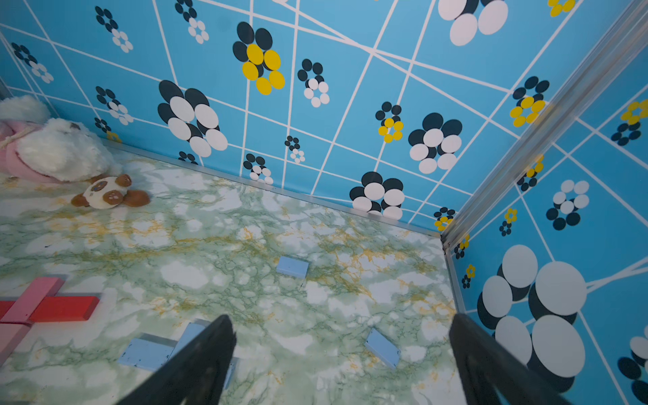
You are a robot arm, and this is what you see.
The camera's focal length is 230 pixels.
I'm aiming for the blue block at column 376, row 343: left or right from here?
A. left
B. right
B.
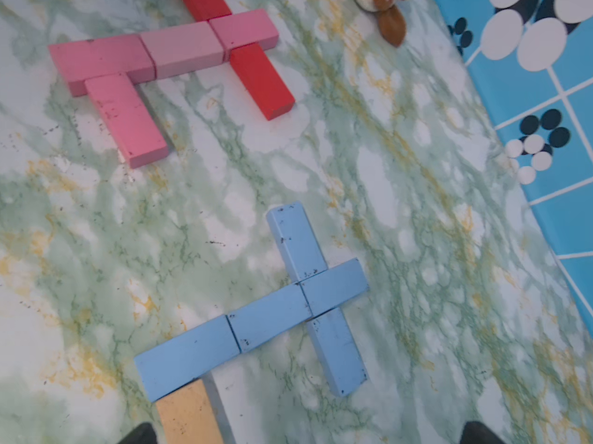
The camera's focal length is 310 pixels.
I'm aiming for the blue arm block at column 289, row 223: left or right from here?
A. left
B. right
A.
